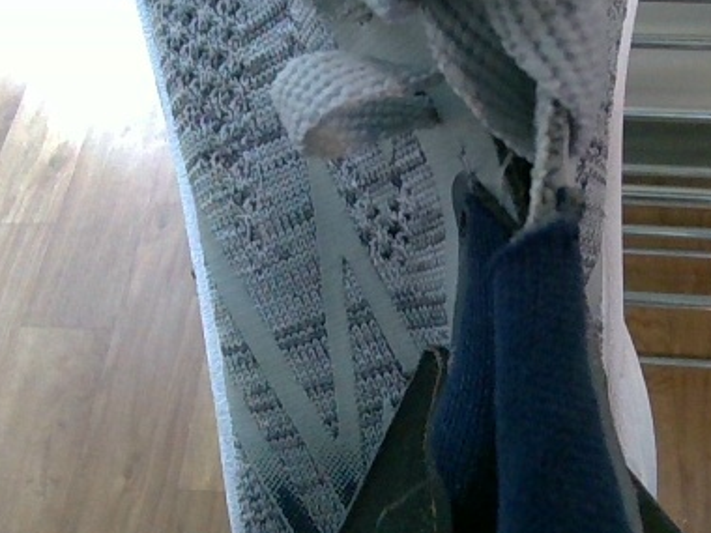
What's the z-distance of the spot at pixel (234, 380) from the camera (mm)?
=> Around 116 mm.
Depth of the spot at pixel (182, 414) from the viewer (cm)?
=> Approximately 67.2 cm.
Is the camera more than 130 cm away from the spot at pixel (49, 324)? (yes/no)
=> No.
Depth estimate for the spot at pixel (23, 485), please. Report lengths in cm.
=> About 66.5 cm from the camera.
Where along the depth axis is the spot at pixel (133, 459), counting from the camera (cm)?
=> Estimated at 66.0 cm.
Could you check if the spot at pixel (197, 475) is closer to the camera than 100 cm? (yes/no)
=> Yes.
